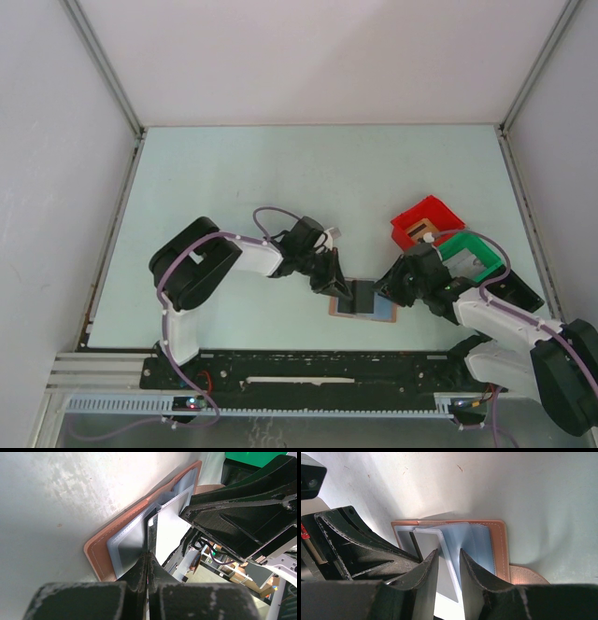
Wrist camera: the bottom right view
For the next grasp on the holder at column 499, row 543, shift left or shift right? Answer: Right
